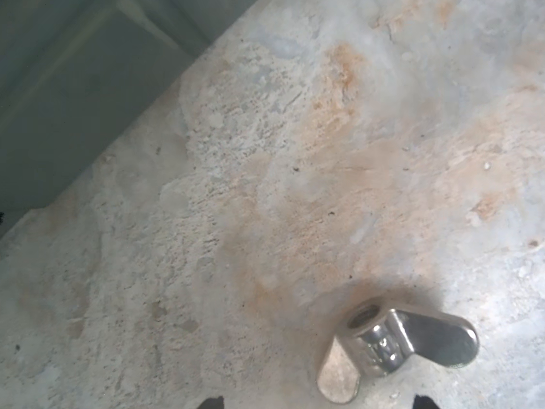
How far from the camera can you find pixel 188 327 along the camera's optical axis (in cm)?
12.6

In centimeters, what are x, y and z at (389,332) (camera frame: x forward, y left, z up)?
(10.1, -3.9, -4.0)

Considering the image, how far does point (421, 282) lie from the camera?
105mm

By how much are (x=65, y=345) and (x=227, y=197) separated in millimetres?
87

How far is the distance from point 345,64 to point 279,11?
0.03 metres

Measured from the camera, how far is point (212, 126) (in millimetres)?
120

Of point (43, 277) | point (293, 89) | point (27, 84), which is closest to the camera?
point (27, 84)

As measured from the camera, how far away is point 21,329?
14.3cm

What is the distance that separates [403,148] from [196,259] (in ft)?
0.27

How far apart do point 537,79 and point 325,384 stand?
0.391 ft

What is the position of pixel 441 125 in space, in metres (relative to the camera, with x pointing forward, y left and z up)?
(0.101, -0.056, 0.024)

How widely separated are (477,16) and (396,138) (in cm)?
4.2

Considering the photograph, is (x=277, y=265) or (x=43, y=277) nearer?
(x=277, y=265)

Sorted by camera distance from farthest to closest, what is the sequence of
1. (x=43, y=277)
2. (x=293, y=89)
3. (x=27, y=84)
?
(x=43, y=277) → (x=293, y=89) → (x=27, y=84)

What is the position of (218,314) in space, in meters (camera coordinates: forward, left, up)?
(0.123, 0.019, -0.038)

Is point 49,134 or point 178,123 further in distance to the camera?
point 178,123

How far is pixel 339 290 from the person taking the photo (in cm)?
11.2

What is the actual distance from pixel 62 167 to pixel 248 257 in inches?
2.52

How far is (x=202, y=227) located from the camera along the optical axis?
12.2cm

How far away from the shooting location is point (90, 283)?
134 millimetres

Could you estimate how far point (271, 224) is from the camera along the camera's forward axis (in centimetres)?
11.6

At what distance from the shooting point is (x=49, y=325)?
0.14 metres

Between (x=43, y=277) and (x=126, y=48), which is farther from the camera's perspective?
(x=43, y=277)
